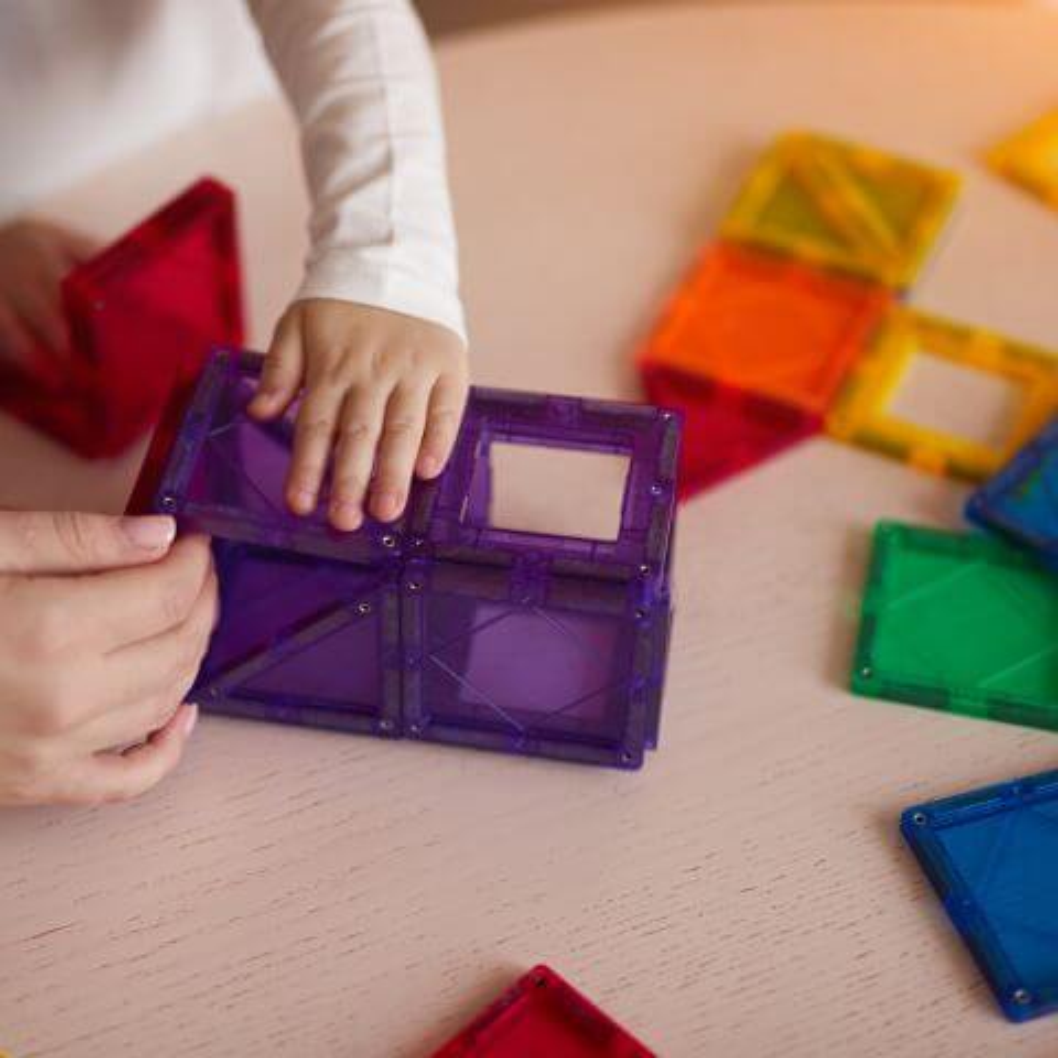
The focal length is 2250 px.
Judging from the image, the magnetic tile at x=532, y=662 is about 75 mm long.
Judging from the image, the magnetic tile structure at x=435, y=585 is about 150 mm long.
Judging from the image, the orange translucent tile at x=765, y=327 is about 72 mm long.
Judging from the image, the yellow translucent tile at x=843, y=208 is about 74 mm long.
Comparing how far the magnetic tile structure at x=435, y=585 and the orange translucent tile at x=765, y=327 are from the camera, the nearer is the magnetic tile structure.
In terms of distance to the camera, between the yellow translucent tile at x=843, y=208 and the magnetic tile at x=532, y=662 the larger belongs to the yellow translucent tile.
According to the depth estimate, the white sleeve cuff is 691 mm from the camera.
